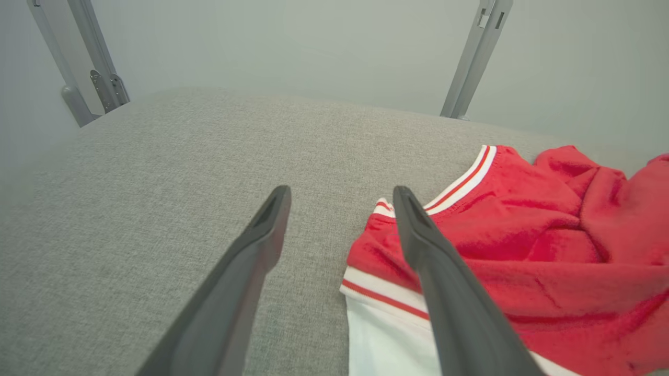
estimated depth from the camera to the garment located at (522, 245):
17 cm
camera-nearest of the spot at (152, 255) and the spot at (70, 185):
The spot at (152, 255)
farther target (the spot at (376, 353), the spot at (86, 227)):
The spot at (86, 227)
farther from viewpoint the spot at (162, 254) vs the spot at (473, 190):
The spot at (473, 190)
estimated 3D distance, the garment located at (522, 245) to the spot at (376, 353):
12 cm
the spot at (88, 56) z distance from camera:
66 cm
